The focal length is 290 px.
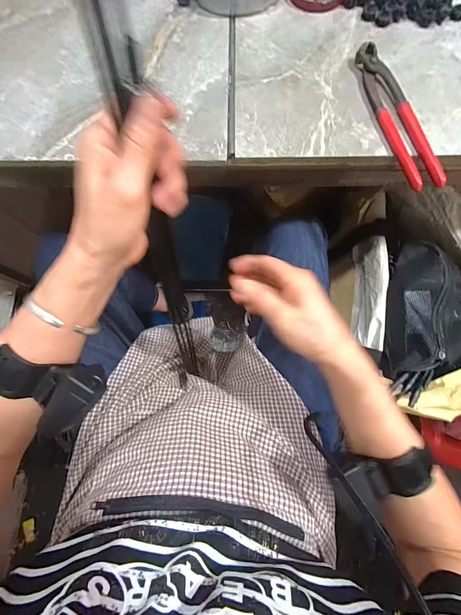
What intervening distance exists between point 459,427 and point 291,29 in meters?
0.822

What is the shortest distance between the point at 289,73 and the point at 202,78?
112mm

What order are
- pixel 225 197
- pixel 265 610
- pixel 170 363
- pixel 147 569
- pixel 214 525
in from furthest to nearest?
pixel 225 197 > pixel 170 363 > pixel 214 525 > pixel 147 569 > pixel 265 610

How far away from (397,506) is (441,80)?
1.605ft

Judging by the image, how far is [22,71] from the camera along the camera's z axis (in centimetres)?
38.0

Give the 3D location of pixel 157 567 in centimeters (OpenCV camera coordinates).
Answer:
(-5.3, 19.0, 21.5)

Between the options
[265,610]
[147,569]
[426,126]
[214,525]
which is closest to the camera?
[265,610]

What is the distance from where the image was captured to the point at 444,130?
13.86 inches

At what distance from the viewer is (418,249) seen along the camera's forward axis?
1.735 feet

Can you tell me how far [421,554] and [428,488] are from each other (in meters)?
0.064

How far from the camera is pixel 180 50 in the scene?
1.275 feet

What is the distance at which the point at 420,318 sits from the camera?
1.572ft

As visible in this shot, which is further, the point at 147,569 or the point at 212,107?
the point at 212,107

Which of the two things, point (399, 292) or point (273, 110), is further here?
point (399, 292)

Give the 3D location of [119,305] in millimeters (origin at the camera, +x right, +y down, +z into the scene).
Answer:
(-197, -4, 521)

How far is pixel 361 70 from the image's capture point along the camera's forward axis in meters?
0.372

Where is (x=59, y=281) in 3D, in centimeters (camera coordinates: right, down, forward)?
(-13.0, -1.9, 22.4)

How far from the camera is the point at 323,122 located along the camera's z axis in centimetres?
36.0

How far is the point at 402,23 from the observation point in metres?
0.387

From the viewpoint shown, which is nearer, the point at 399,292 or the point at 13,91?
the point at 13,91

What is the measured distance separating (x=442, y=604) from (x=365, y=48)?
0.558 metres

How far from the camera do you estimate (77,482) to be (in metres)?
0.377

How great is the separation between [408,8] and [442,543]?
2.013 feet
